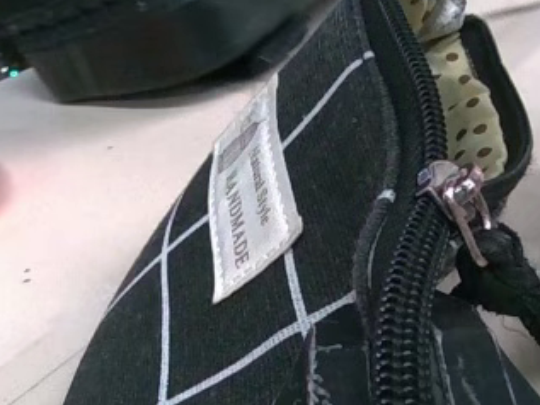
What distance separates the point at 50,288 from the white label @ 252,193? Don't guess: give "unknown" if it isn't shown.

about 14.0 cm

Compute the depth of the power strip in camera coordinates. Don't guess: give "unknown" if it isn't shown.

unknown

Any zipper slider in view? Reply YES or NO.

YES

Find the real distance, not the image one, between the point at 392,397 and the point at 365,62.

about 8.6 cm

